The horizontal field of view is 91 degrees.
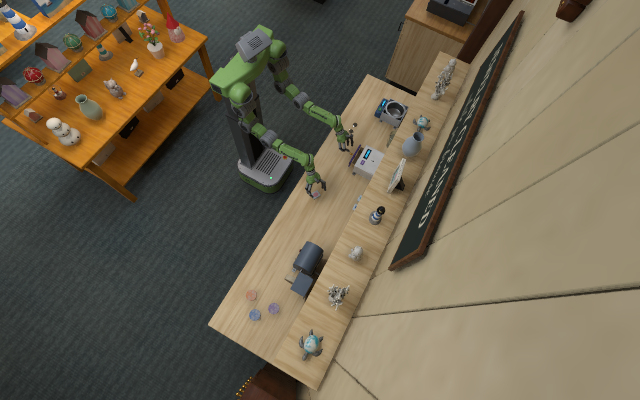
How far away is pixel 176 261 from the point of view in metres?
2.863

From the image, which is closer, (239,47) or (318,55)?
(239,47)

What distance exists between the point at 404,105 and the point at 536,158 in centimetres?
205.8

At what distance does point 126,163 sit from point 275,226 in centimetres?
172.2

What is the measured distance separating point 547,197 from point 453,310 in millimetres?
233

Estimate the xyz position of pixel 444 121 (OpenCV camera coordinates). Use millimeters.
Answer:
(779, -491, 1987)

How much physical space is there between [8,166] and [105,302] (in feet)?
5.665

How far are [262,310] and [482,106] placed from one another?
1583 millimetres

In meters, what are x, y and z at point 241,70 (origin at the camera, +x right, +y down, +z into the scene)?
(-0.445, -0.733, 1.798)

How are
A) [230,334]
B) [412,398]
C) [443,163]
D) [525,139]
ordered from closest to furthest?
[412,398] → [525,139] → [443,163] → [230,334]

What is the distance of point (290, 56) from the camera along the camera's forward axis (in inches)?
150.74

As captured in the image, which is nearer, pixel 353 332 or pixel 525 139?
pixel 525 139

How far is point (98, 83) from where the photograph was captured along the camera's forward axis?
99.25 inches

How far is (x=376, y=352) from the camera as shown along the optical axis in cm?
84.3

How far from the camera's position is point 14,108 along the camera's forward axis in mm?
2017

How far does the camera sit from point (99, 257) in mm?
2827

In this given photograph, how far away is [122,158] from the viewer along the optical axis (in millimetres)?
2896

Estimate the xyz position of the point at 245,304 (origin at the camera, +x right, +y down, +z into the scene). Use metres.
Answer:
(-0.453, 0.635, 1.929)

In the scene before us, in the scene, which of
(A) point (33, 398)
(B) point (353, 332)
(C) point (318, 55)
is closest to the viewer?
(B) point (353, 332)

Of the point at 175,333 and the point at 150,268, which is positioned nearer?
the point at 175,333

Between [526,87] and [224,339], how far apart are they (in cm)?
271.1

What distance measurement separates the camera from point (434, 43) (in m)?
3.055

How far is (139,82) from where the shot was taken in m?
2.553
